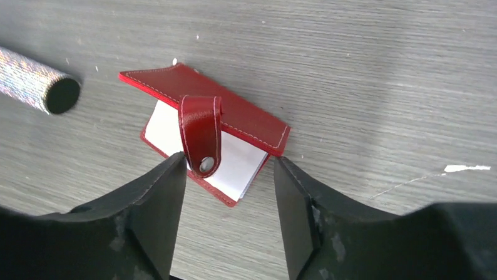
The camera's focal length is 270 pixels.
Does a band rising from the image's bottom edge touch the glittery microphone before it touches the thin white card at (243,157)? no
To stop the thin white card at (243,157) from being pushed sideways into the glittery microphone, which side of the thin white card at (243,157) should a stopper go on, right or left, as the camera sees it? left
If I tell a helper to swap the thin white card at (243,157) with the glittery microphone, in which direction would they carry the thin white card at (243,157) across the image, left or right? left
Going from the bottom of the image toward the top, which do you get to later: the glittery microphone or the thin white card at (243,157)? the glittery microphone
